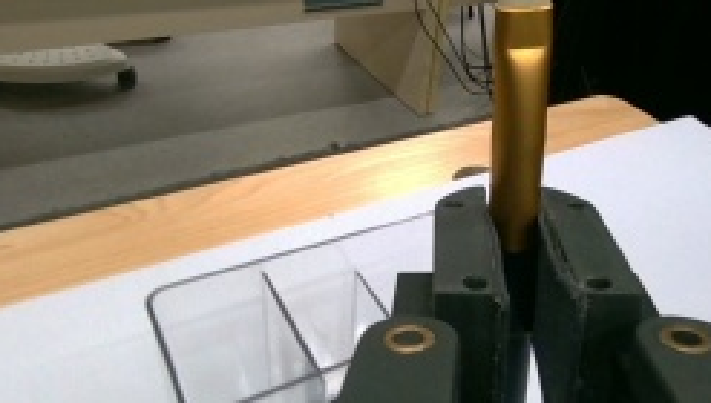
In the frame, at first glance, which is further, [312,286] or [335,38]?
[335,38]

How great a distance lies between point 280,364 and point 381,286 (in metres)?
0.058

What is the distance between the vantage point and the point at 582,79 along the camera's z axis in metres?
1.541

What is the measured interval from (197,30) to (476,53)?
0.926 meters

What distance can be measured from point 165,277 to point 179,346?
0.539ft

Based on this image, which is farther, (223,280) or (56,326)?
(56,326)

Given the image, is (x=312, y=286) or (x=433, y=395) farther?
(x=312, y=286)

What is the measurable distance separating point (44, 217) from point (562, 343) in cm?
149.0

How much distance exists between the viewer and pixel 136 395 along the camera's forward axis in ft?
1.049

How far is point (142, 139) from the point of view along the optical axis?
5.410 feet

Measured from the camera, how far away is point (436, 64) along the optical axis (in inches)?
70.08

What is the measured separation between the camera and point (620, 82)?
5.073 feet

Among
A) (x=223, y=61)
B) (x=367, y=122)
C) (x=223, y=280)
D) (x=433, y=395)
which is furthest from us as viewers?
(x=223, y=61)

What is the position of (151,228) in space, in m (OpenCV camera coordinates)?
(-0.137, 0.019, 0.450)

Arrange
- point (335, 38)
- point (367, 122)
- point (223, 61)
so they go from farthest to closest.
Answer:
1. point (335, 38)
2. point (223, 61)
3. point (367, 122)

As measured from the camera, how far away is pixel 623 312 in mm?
74

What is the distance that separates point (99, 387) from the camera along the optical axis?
324 millimetres

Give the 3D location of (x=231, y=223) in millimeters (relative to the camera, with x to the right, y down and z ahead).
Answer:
(-85, 15, 459)

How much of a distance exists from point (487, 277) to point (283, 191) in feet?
1.376

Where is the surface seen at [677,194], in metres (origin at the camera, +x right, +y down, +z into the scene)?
(0.263, -0.006, 0.479)

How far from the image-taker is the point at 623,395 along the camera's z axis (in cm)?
7.4

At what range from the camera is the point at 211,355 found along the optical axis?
231 millimetres

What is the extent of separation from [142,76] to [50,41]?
61.8cm
